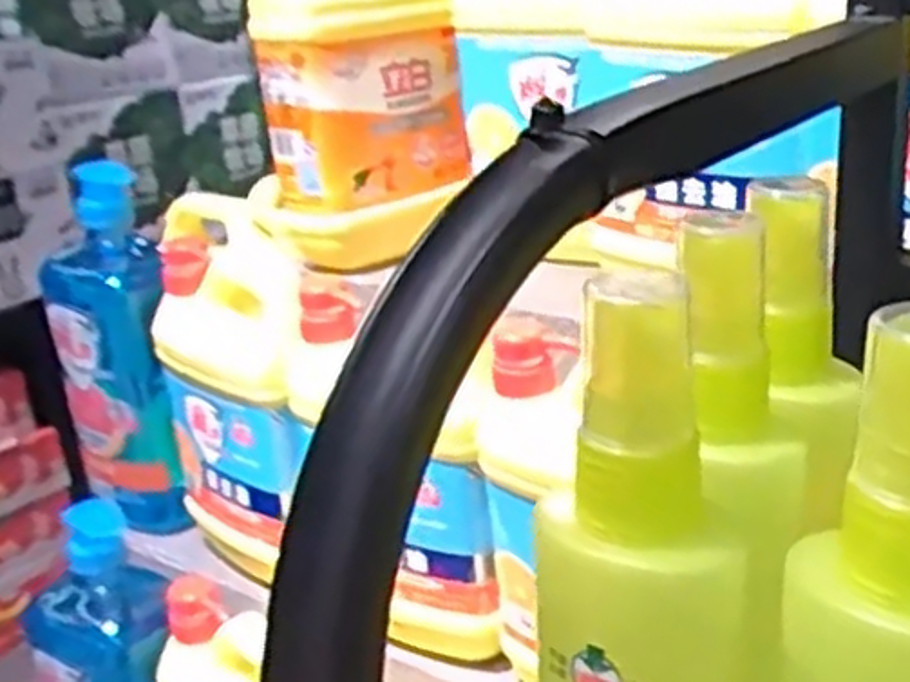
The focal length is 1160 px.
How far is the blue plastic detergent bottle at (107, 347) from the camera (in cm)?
80.9
